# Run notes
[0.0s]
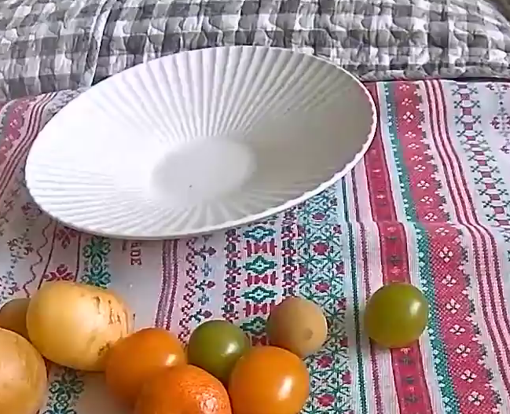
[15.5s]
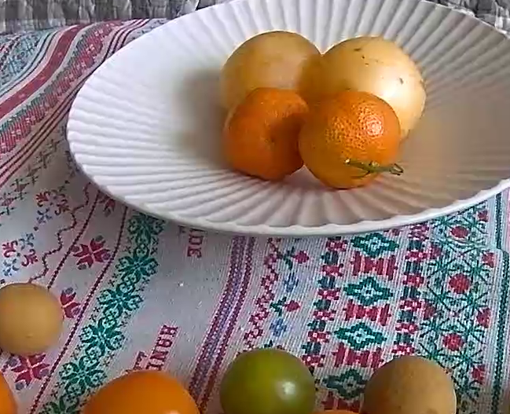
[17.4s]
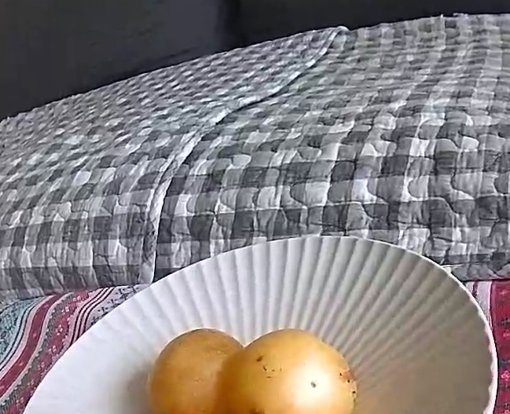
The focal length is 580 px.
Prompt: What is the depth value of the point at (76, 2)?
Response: 99.7 cm

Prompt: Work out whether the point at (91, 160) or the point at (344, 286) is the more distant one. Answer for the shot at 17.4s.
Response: the point at (91, 160)

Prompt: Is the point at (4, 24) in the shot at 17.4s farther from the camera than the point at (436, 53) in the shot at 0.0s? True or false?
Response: true

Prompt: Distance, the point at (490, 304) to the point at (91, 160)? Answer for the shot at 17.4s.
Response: 34.7 cm

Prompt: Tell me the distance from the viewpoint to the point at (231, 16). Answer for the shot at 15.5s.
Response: 32.7 cm

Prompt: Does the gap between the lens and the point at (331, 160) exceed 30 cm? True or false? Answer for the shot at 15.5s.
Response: false

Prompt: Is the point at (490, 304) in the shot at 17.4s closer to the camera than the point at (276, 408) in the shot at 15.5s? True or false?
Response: false

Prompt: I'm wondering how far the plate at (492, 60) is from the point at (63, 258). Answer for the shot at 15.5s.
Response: 21.8 cm

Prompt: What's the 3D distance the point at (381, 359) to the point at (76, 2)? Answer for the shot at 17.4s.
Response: 96.2 cm

